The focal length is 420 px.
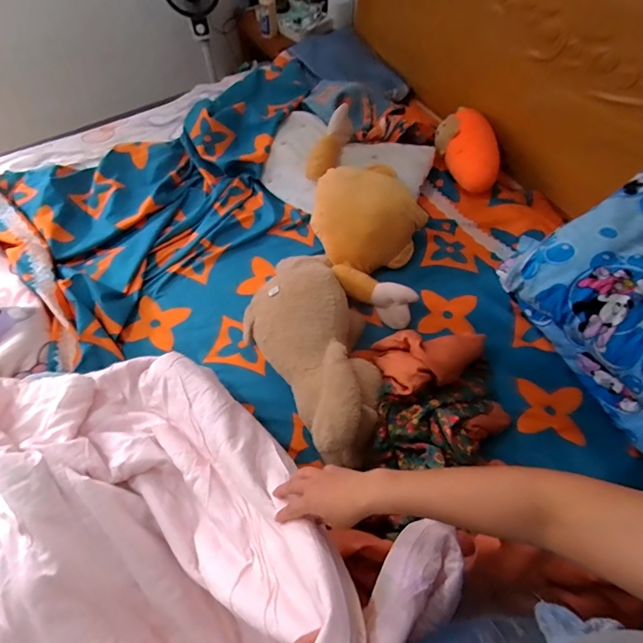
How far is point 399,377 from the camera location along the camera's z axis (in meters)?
0.81

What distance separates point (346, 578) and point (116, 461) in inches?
17.54

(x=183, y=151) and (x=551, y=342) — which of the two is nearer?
(x=551, y=342)

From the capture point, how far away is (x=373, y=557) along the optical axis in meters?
0.62

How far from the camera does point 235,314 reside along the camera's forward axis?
107.0 cm

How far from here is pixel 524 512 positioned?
37.6 cm

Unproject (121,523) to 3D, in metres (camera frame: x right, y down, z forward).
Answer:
(-0.319, 0.322, 0.671)

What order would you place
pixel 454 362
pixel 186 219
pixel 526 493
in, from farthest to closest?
pixel 186 219, pixel 454 362, pixel 526 493

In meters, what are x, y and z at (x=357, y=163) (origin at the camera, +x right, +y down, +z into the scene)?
(0.106, -0.469, 1.246)

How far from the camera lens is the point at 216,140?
4.281 ft

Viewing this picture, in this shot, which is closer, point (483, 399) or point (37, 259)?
point (483, 399)

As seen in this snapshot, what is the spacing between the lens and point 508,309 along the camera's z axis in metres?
1.06

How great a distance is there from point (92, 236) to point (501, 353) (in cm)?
113.8

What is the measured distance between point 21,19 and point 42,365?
1.80 meters

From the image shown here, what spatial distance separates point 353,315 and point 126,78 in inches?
70.58

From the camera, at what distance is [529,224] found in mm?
1236

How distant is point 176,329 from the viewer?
104.9cm

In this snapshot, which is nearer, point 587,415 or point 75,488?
point 75,488

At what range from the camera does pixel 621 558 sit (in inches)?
11.79

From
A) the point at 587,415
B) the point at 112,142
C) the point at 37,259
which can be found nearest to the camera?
the point at 587,415

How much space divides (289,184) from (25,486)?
0.97m

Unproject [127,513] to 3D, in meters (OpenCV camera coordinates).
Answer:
(-0.314, 0.310, 0.681)

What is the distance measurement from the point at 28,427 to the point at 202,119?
3.217 ft
